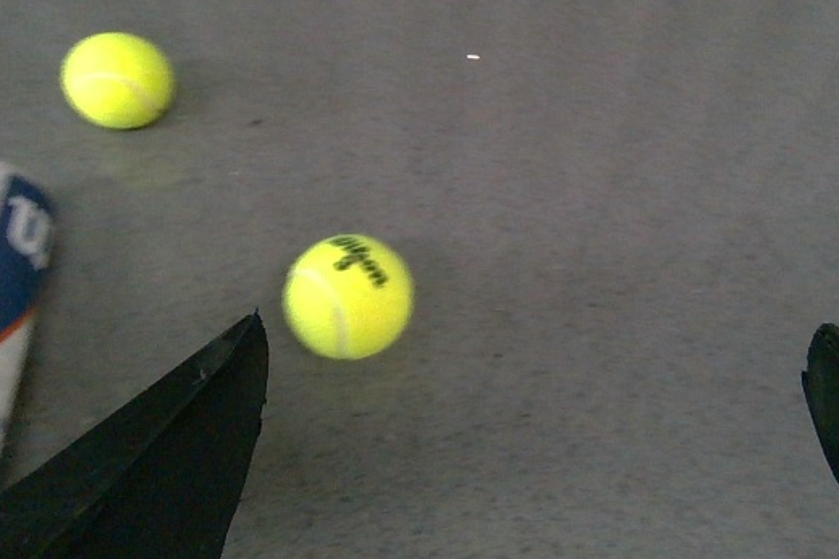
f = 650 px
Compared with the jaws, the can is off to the left.
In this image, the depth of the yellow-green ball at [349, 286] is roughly 31 centimetres.
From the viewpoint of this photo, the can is 34 centimetres away.
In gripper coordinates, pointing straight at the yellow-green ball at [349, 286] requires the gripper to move down.
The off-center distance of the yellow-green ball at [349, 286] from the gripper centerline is 7 centimetres left.
